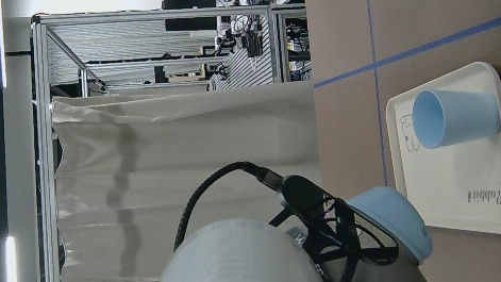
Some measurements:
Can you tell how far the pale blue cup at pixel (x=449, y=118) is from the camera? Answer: Estimated at 60.2 cm.
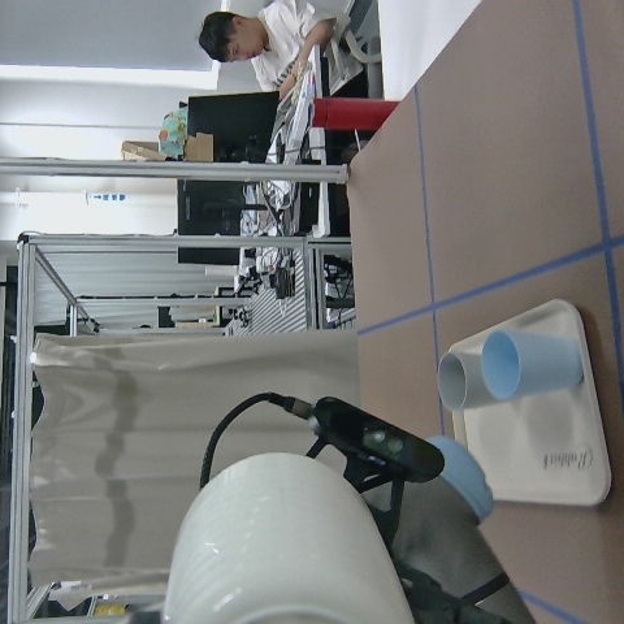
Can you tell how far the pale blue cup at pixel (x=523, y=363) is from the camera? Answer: Estimated at 63.3 cm.
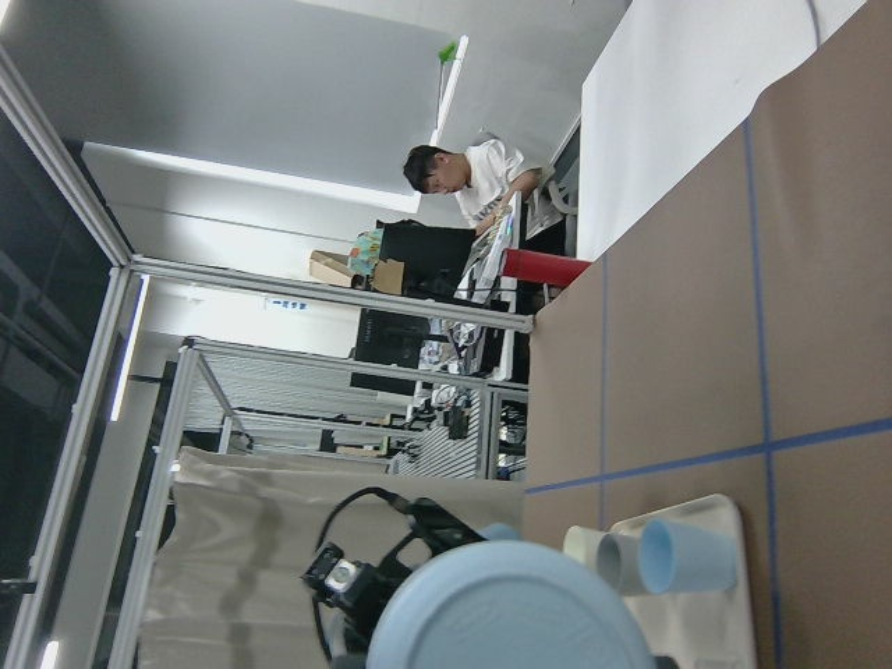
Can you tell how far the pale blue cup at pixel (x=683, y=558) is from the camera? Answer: Estimated at 59.0 cm.
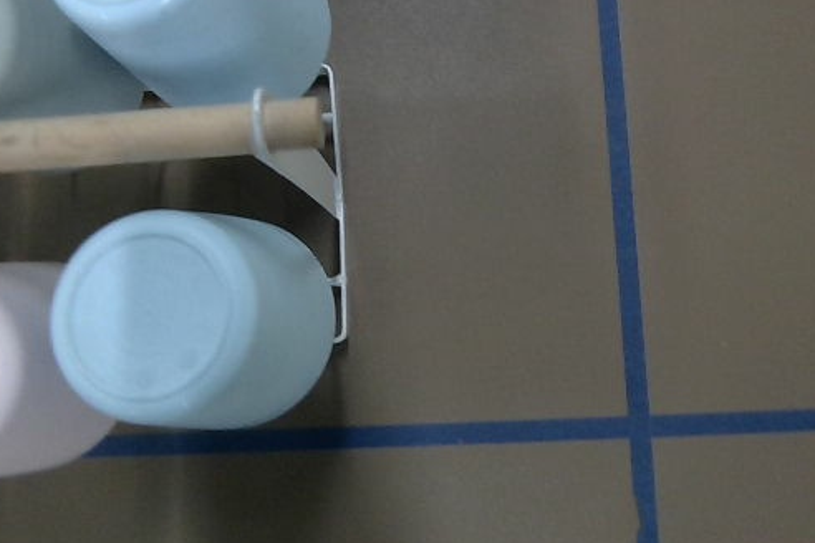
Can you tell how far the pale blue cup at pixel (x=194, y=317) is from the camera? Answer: Estimated at 20.4 cm.
